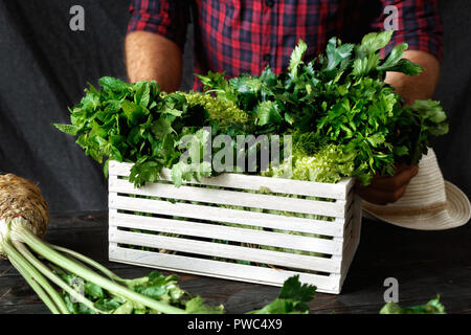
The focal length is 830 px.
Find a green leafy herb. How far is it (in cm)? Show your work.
Position in the image: (415, 309)
Edges: (380, 311), (444, 307)
Apparent span = sqrt((444 - 380)^2 + (311 - 307)^2) = 64 px
Actual span: about 7.4 cm
Distance = focal length * actual span / apparent span = 830 * 7.4 / 64 = 96.0 cm
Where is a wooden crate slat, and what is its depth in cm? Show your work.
Position in the image: (255, 182)
Edges: (109, 170), (348, 191)
Apparent span = sqrt((348 - 109)^2 + (191 - 170)^2) = 240 px
Actual span: about 33.3 cm
Distance = focal length * actual span / apparent span = 830 * 33.3 / 240 = 115.2 cm
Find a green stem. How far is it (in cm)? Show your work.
Position in the image: (87, 271)
Edges: (12, 231), (181, 313)
Apparent span = sqrt((181 - 12)^2 + (313 - 231)^2) = 188 px
Actual span: about 25.7 cm
Distance = focal length * actual span / apparent span = 830 * 25.7 / 188 = 113.5 cm
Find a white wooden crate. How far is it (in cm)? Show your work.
Position in the image: (232, 230)
Edges: (109, 218), (358, 237)
Apparent span = sqrt((358 - 109)^2 + (237 - 218)^2) = 250 px
Actual span: about 36.1 cm
Distance = focal length * actual span / apparent span = 830 * 36.1 / 250 = 119.9 cm
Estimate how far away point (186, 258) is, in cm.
122.5
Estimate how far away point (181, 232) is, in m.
1.224
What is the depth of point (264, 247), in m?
1.204
